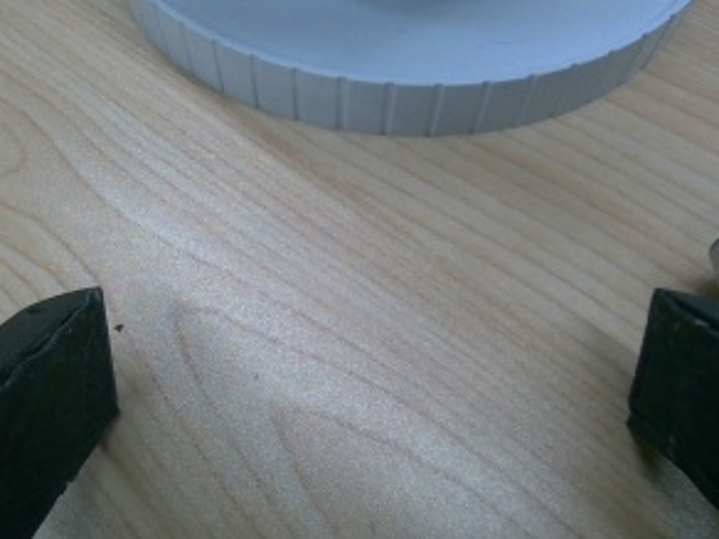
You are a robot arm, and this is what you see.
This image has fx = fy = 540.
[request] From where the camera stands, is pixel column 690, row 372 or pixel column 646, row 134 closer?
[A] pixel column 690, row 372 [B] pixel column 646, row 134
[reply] [A] pixel column 690, row 372
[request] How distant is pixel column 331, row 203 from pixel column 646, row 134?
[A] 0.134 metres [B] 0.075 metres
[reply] [B] 0.075 metres
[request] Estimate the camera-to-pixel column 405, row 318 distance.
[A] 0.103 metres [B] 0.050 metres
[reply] [A] 0.103 metres
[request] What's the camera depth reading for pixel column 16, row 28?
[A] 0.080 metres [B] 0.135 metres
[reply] [B] 0.135 metres
